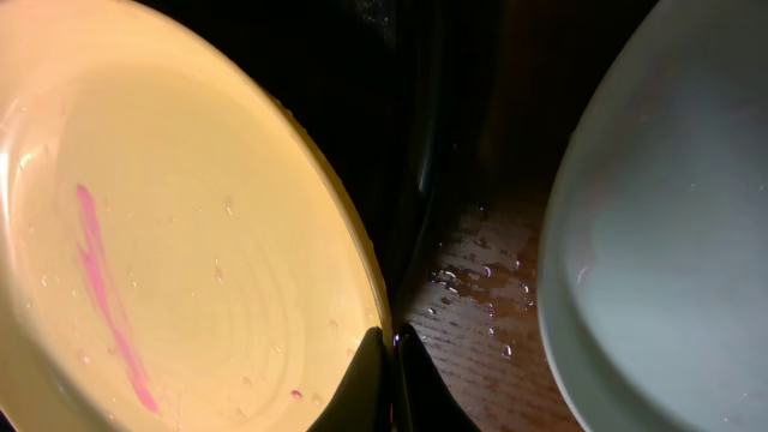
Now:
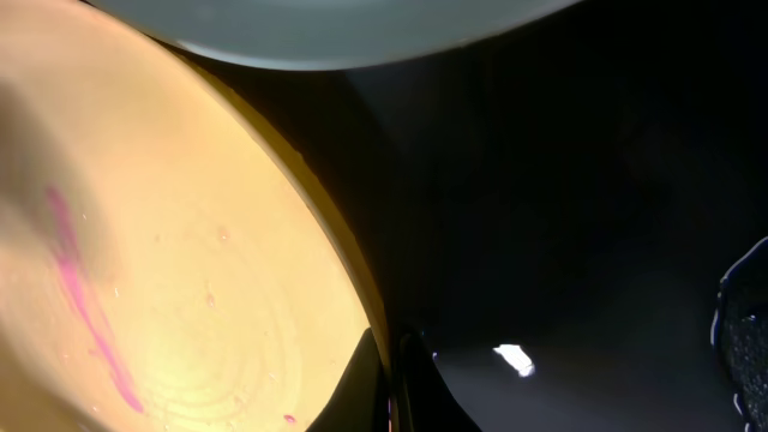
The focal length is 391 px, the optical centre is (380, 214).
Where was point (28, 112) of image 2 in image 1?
out of view
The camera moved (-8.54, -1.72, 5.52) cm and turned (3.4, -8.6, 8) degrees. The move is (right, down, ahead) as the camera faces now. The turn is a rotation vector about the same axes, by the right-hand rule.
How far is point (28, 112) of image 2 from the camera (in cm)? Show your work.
In image 1: out of view, so can't triangulate
Estimated depth ~ 12.4 cm
